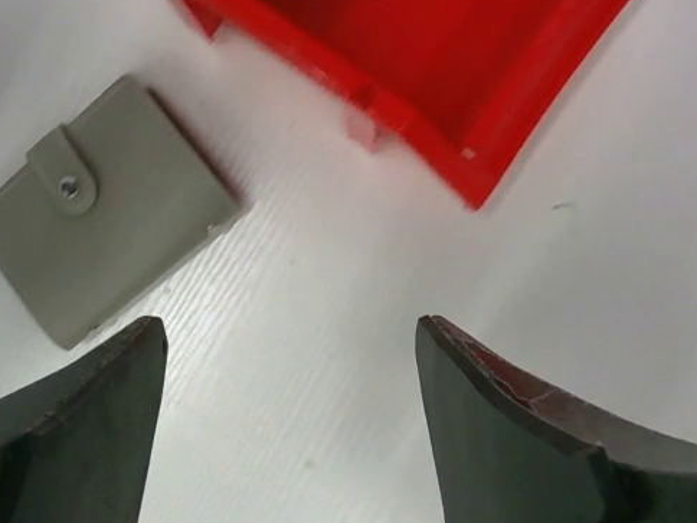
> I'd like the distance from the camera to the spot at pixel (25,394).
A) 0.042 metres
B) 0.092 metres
B
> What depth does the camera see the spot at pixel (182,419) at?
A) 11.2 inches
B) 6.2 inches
A
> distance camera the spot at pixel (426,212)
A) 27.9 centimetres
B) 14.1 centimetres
A
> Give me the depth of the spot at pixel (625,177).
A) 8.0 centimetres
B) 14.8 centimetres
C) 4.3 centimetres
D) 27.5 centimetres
D
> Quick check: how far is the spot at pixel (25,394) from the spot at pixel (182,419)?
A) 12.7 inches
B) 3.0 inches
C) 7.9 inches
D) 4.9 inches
C
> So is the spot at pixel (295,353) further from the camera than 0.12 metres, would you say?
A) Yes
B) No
A
